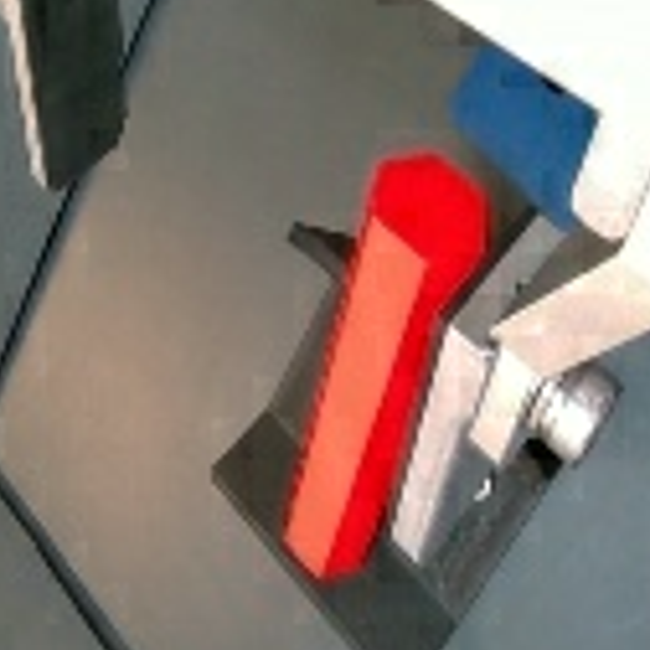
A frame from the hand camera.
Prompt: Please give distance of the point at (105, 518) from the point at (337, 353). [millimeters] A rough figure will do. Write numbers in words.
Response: Two hundred fourteen millimetres.

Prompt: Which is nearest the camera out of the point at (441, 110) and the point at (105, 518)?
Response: The point at (441, 110).

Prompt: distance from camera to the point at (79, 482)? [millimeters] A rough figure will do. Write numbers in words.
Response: Four hundred fifty-seven millimetres.

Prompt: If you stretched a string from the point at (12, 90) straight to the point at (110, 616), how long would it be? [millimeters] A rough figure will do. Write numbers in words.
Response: Two hundred twenty-seven millimetres.

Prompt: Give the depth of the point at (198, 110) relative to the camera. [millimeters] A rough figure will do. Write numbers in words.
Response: Four hundred twenty-five millimetres.

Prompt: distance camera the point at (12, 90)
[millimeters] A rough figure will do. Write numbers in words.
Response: Four hundred twenty-three millimetres.

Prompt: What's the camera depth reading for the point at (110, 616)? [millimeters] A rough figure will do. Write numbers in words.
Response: Four hundred forty-eight millimetres.

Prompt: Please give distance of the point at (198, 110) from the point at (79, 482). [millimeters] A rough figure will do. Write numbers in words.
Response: One hundred seventy-three millimetres.

